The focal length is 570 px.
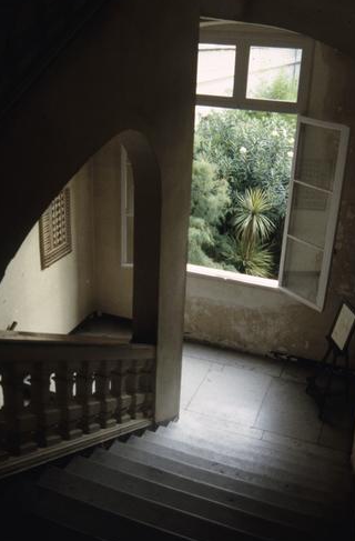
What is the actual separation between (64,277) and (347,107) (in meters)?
3.35

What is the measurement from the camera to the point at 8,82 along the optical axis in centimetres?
205

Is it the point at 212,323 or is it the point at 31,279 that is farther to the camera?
the point at 212,323

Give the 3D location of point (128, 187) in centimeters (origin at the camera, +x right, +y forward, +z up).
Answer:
(-56, 644, 94)

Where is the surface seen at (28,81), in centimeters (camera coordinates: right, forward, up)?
(-57, 216, 72)

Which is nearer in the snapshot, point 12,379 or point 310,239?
point 12,379

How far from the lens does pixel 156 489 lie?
3284 millimetres

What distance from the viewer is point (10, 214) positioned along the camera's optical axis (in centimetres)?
229

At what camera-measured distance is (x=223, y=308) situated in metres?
6.54

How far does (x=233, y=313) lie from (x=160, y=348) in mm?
2319

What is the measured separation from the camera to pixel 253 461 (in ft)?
14.3

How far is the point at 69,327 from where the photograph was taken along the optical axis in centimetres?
652

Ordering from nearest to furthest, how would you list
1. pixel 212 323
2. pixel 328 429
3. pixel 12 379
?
pixel 12 379 → pixel 328 429 → pixel 212 323

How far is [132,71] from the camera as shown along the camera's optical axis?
3.07m

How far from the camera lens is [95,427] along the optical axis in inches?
147

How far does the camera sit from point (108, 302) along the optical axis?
7017 mm

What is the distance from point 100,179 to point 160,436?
3.17 meters

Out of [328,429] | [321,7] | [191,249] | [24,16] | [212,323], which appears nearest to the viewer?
[24,16]

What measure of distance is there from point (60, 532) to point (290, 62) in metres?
4.97

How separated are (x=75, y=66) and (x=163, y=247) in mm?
1749

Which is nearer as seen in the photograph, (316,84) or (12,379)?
(12,379)

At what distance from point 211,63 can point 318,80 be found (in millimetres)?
1357

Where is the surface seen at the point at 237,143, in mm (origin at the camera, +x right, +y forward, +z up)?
(910, 8608, 1906)
